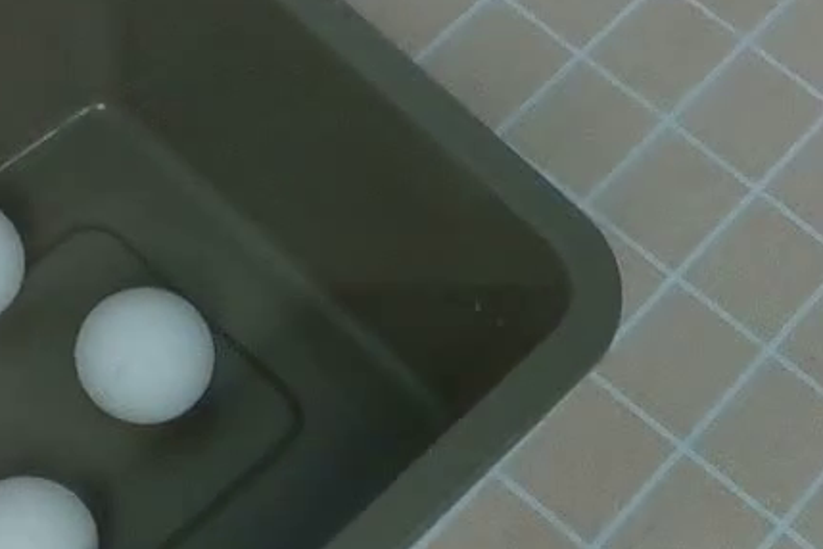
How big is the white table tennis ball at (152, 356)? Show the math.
Actual span ≈ 3.8 cm
Endpoints: (75, 356), (213, 356)
Apparent span = 213 − 75 = 138 px
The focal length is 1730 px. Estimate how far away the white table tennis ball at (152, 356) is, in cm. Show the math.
Distance from the camera = focal length × actual span ÷ apparent span = 1730 × 3.8 ÷ 138 = 47.6 cm
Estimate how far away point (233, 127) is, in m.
0.52
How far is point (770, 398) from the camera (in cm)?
57.2
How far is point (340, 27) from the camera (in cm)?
47.3
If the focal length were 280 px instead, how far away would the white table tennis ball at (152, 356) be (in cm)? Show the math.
Distance from the camera = focal length × actual span ÷ apparent span = 280 × 3.8 ÷ 138 = 7.7 cm
